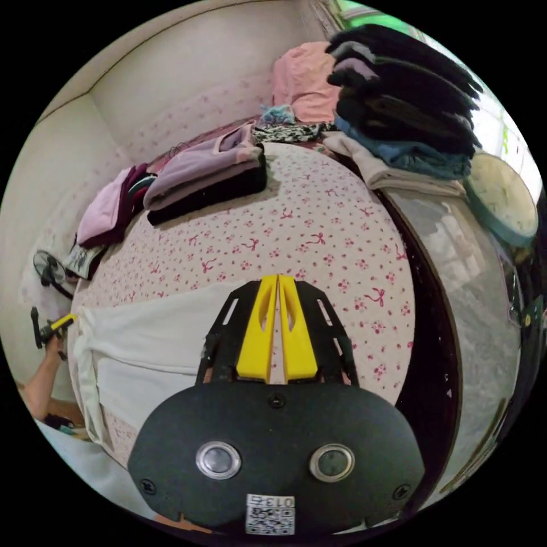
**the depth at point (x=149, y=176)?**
Roughly 0.541 meters

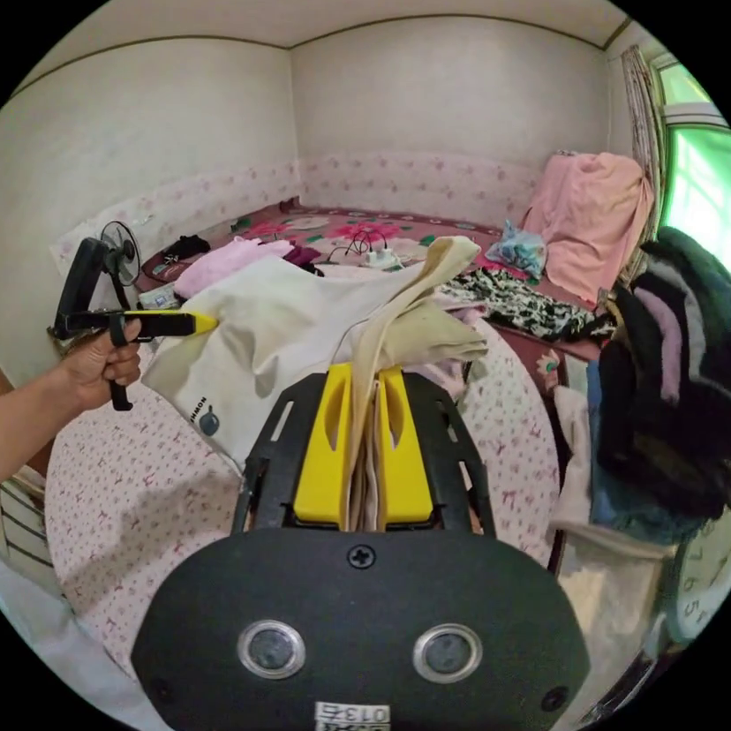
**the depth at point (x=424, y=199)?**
Roughly 2.341 meters

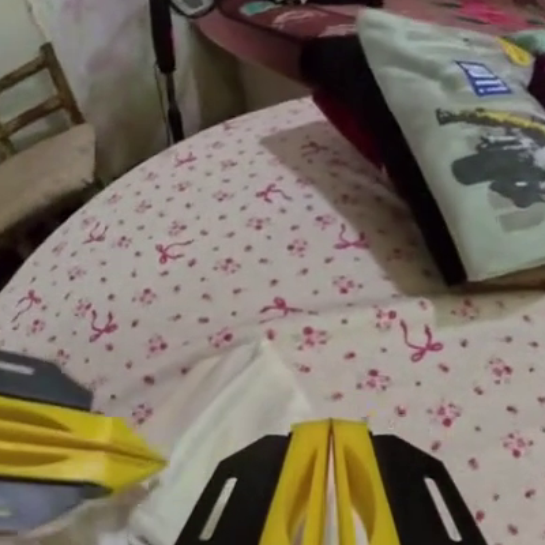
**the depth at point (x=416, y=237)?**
Roughly 0.343 meters

